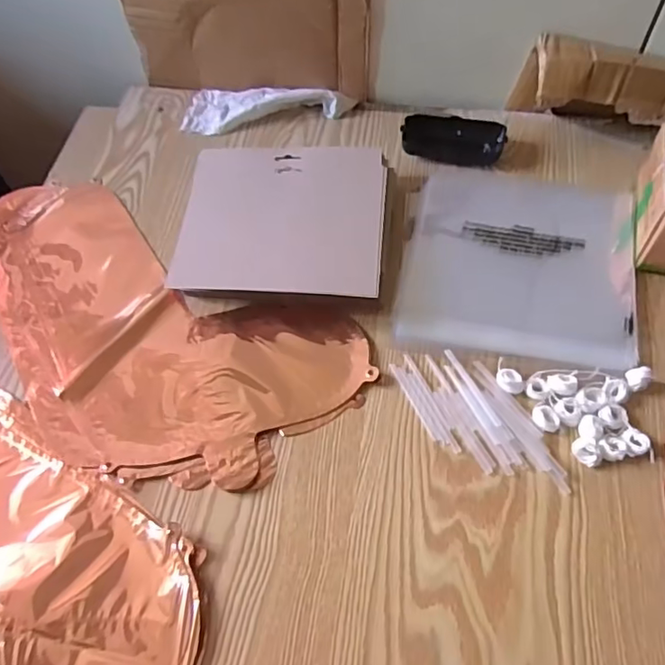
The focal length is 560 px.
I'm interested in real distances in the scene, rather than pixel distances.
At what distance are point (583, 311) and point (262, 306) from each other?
11.75 inches

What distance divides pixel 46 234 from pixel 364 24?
0.420 metres

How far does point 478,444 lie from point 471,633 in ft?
0.457

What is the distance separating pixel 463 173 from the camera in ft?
2.043

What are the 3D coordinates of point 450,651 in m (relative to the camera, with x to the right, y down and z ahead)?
(0.081, 0.218, 0.376)

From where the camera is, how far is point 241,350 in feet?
1.680

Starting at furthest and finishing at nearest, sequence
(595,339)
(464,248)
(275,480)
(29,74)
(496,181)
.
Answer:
(29,74)
(496,181)
(464,248)
(595,339)
(275,480)

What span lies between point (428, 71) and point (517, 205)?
275 mm

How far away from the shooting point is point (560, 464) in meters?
0.440

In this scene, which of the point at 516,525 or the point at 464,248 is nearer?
the point at 516,525

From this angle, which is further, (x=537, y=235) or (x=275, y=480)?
(x=537, y=235)

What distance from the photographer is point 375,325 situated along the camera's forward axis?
52.2cm

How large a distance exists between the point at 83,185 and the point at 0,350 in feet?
0.741

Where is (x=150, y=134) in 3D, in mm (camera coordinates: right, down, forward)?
(-225, -243, 691)

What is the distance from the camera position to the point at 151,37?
0.681 meters

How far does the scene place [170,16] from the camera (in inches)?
25.84

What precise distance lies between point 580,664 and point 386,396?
23.4cm

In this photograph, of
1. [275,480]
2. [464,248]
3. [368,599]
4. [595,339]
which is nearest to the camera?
[368,599]

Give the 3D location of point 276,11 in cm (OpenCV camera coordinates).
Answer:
(-6.3, -35.7, 63.3)

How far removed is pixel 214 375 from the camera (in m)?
0.500

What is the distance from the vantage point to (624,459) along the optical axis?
1.442ft

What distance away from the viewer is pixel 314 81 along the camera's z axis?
696mm
